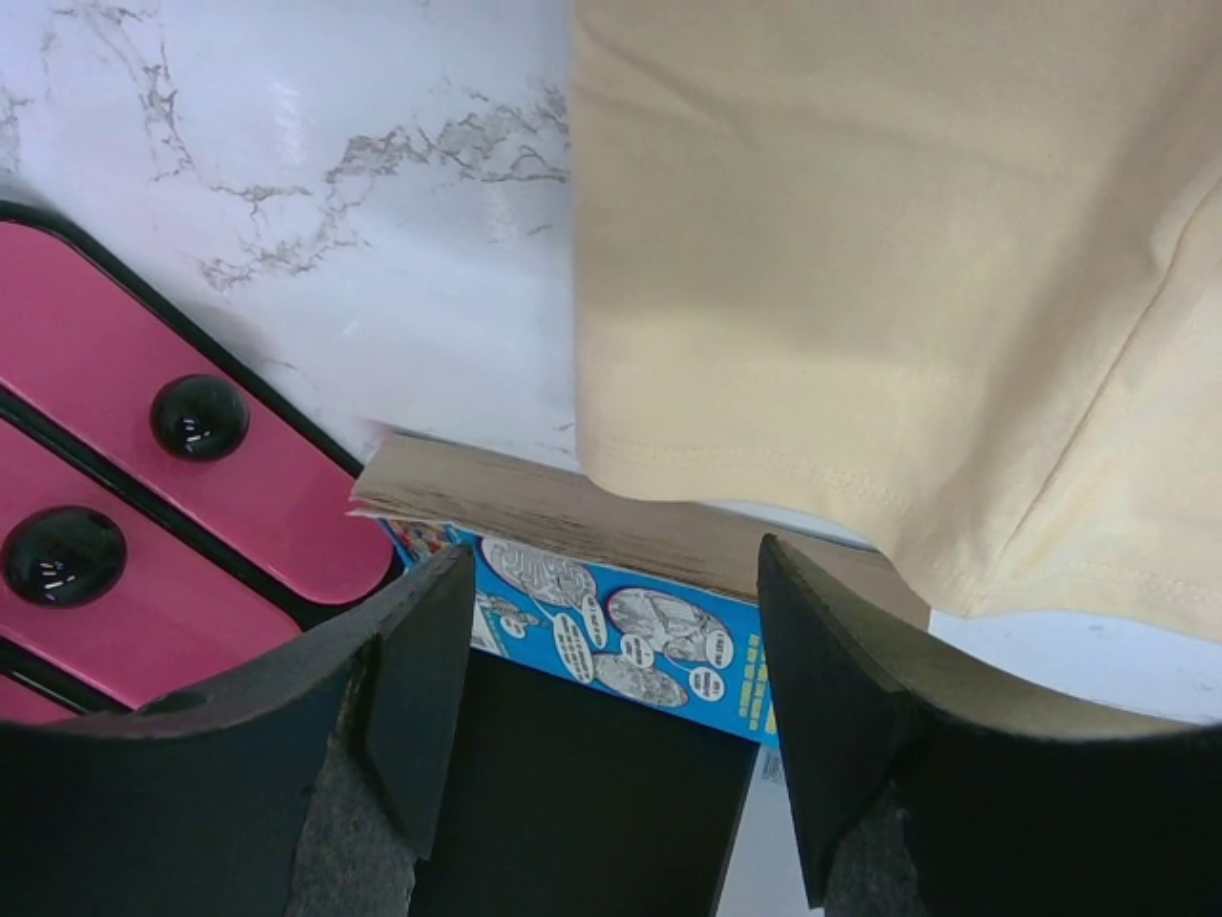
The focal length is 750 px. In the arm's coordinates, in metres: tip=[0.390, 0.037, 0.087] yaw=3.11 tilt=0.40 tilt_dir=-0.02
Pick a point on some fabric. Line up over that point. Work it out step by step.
Fabric: pixel (898, 281)
Spot straight below the gripper: (715, 353)
Gap right in the image ≈ 0.037 m
Gap up in the image ≈ 0.027 m
Image right, in the arm's axes = (cos(yaw), sin(yaw)) = (cos(3.11), sin(3.11)) = (-1.000, 0.032)
Image up, in the arm's axes = (-sin(yaw), cos(yaw)) = (-0.032, -1.000)
Move = gap right × image right + gap up × image up = 0.037 × (-1.000, 0.032) + 0.027 × (-0.032, -1.000) = (-0.038, -0.026) m
Target = tip + move = (0.390, 0.037) + (-0.038, -0.026) = (0.352, 0.011) m
Length of the move = √((-0.038)² + (-0.026)²) = 0.046 m
Lined up already (within 0.02 m)? 0.046 ≥ 0.02, so no
